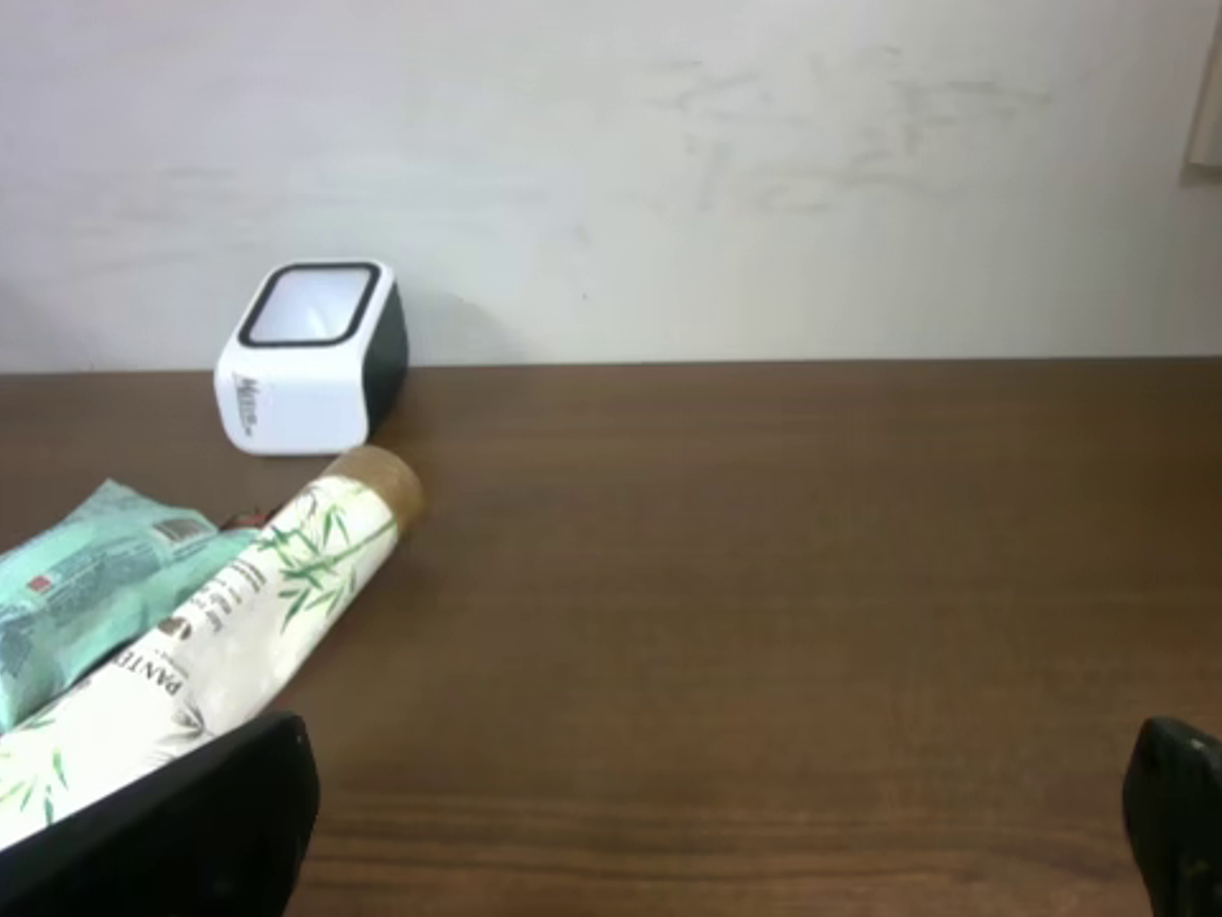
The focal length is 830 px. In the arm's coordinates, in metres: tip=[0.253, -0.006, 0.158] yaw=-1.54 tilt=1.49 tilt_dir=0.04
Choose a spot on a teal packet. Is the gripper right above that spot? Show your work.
Teal packet: at (19, 625)
Going straight down, the gripper lands: below the picture
Error right in the picture ≈ -0.248 m
Error up in the picture ≈ 0.152 m
Picture right, in the arm's axes = (cos(yaw), sin(yaw)) = (cos(-1.54), sin(-1.54)) = (0.031, -1.000)
Picture up, in the arm's axes = (-sin(yaw), cos(yaw)) = (1.000, 0.031)
Move = error right × picture right + error up × picture up = -0.248 × (0.031, -1.000) + 0.152 × (1.000, 0.031) = (0.144, 0.253) m
Target = tip + move = (0.253, -0.006) + (0.144, 0.253) = (0.397, 0.247) m
Length of the move = √(0.144² + 0.253²) = 0.291 m
Lined up (within 0.02 m)? 0.291 ≥ 0.02, so no
